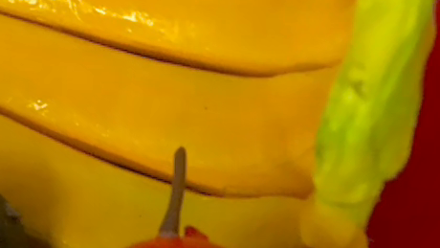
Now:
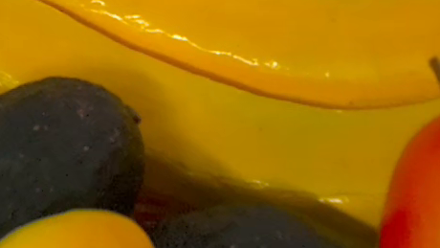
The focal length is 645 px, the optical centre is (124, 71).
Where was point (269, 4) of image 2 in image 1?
[156, 92]
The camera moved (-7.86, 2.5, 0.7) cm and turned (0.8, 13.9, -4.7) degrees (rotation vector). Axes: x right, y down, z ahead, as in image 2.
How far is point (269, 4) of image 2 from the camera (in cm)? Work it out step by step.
Match in image 1: (156, 92)
Lens distortion: small
With the camera's turn undone = (156, 92) rotated by (-0.8, -13.9, 4.7) degrees = (-4, 98)
Parallax in x = -4 - 269 = -273 px
Pixels from centre = -4 - 124 = -128 px
Depth = (focal length * move right - pixels from centre * move ahead) / parallax = (645 * (-7.86) - (-128) * 0.7) / (-273) = (-5069.7 - (-89.6)) / (-273) = -4980.1 / (-273) = 18.2 cm
